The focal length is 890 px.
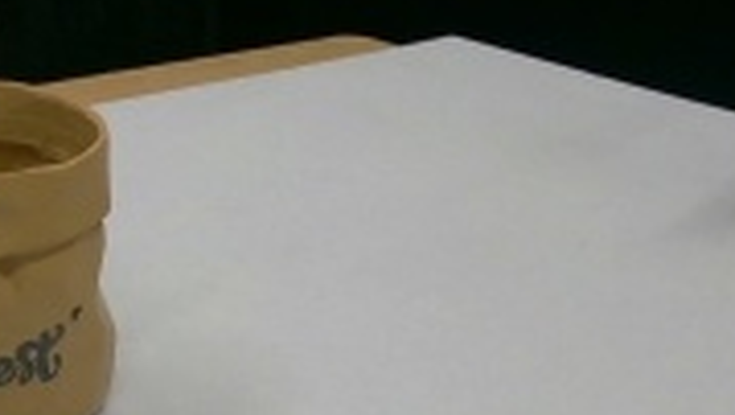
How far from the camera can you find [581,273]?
35.7 cm

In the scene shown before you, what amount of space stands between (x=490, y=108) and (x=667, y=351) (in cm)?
28.6

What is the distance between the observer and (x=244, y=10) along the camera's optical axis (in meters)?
1.55

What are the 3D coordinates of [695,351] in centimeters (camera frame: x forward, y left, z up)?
(30.9, -11.4, -5.0)

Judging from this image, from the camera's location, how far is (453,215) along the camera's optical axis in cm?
39.5

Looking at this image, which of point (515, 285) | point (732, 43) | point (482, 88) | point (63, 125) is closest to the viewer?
point (63, 125)

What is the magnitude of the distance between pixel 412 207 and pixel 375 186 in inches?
1.04

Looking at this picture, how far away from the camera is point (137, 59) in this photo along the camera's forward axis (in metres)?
2.69

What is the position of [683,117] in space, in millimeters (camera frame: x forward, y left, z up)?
(610, -212, 59)

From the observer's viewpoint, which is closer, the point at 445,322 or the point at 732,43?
the point at 445,322

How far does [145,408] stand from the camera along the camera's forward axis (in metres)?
0.24

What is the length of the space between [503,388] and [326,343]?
0.06 metres

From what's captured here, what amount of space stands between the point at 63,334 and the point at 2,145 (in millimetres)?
60

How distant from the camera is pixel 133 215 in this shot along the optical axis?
35.0 cm

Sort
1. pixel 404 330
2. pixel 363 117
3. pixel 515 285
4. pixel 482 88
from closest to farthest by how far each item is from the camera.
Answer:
pixel 404 330
pixel 515 285
pixel 363 117
pixel 482 88

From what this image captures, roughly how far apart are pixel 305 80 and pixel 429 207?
197 mm

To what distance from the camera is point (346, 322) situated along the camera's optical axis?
29.5cm

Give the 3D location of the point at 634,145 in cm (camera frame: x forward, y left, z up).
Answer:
(53.4, -15.7, 3.5)

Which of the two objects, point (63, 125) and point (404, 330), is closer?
point (63, 125)

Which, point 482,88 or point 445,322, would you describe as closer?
point 445,322

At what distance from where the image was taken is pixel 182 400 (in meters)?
0.24

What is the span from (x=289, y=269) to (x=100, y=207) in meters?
0.12

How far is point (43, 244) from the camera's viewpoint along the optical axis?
19.2 cm
